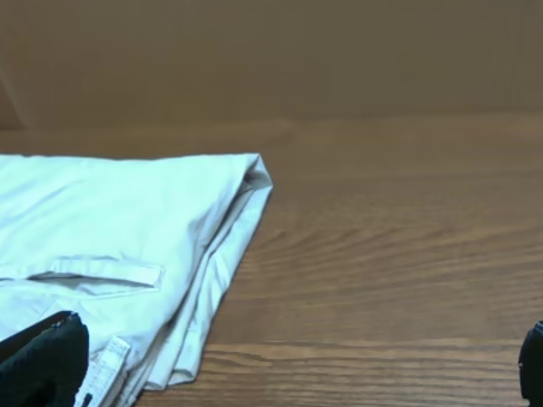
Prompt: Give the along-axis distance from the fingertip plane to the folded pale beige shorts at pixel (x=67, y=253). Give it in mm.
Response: About 197 mm along the axis.

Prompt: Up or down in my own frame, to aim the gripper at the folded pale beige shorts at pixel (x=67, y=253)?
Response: The gripper should go down.

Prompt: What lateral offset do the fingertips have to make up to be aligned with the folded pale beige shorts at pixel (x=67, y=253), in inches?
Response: My estimate is 6.8 in to the left.

